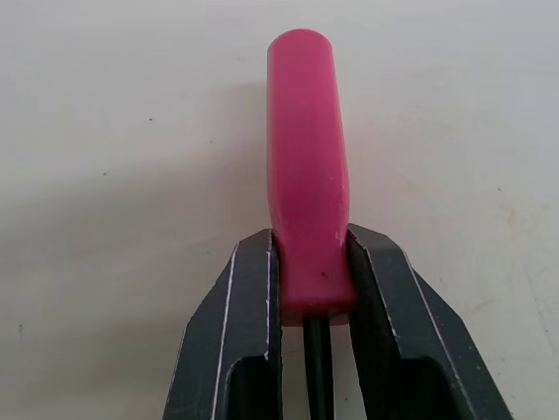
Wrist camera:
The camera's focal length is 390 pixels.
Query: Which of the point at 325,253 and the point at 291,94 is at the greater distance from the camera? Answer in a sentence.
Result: Between the point at 291,94 and the point at 325,253, the one that lies farther from the camera is the point at 291,94.
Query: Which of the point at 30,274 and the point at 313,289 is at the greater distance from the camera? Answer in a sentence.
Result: Between the point at 313,289 and the point at 30,274, the one that lies farther from the camera is the point at 30,274.
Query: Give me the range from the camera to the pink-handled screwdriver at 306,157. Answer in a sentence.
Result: The pink-handled screwdriver at 306,157 has a depth from the camera of 9.5cm.
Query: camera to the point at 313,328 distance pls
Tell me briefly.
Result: Measured from the camera, the point at 313,328 is 8.0cm away.
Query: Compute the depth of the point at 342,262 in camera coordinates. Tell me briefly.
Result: The point at 342,262 sits 8.3cm from the camera.
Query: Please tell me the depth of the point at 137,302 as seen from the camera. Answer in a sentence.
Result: The z-distance from the camera to the point at 137,302 is 9.3cm.
